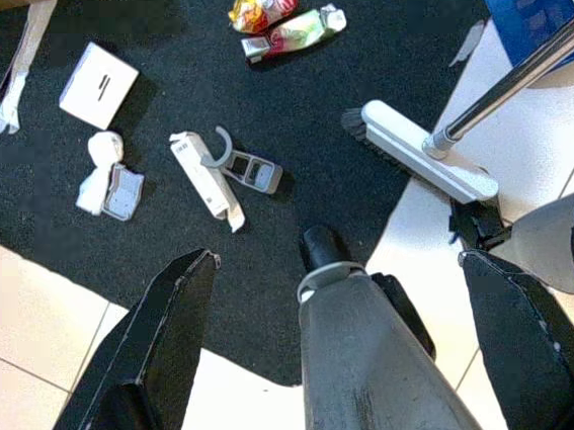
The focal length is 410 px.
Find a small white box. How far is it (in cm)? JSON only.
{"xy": [98, 85], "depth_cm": 58.1}
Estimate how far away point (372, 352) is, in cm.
16.6
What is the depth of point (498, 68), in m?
0.632
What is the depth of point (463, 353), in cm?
66.7
